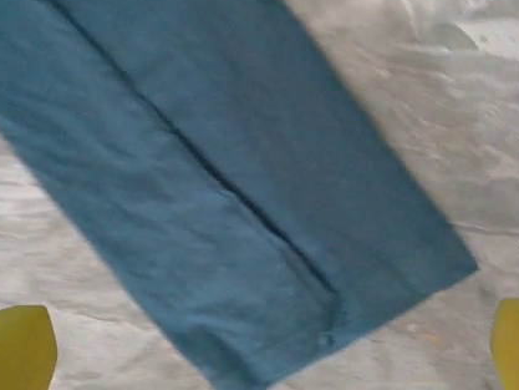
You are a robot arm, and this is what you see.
- remaining stroke from the fingertips to the fabric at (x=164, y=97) (cm): 21.6
